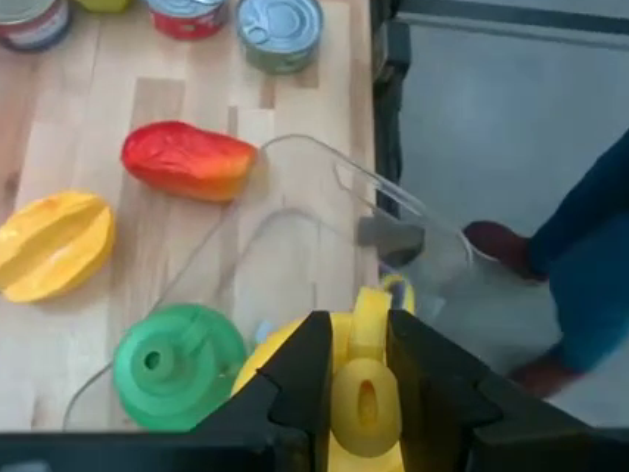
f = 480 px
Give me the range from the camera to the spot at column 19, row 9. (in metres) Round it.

0.43 metres

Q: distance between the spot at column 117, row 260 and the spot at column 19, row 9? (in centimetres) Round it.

24 centimetres

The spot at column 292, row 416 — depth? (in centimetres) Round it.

6 centimetres

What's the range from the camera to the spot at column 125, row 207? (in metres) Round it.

0.43 metres

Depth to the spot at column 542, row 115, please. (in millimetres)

1556 millimetres

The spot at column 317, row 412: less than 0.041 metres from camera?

No

